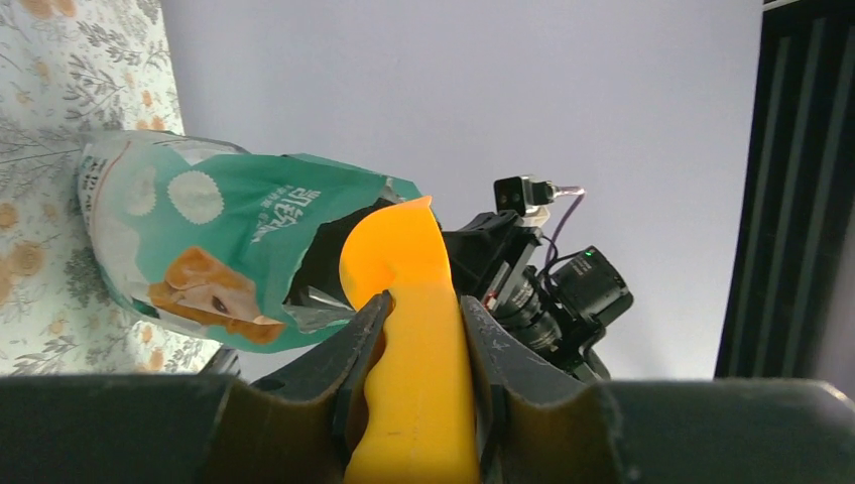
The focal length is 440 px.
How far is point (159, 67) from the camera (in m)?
0.599
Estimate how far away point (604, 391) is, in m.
0.037
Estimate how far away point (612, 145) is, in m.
0.745
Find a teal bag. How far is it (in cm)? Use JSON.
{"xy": [206, 212], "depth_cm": 32.9}
